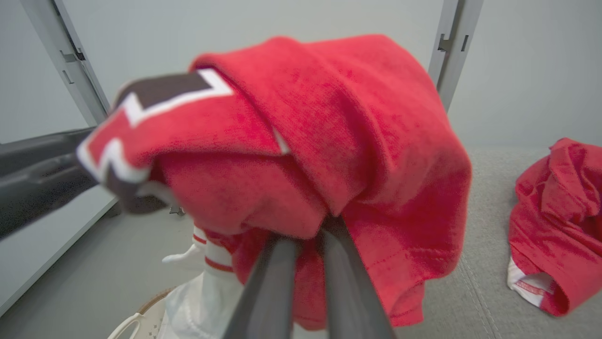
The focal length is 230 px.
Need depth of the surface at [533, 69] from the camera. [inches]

19.8

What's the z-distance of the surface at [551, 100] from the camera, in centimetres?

53.4

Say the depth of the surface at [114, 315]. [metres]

0.494

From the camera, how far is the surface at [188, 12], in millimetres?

518

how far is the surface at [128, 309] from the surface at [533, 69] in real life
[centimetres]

107.3

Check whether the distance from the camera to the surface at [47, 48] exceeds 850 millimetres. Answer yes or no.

No.

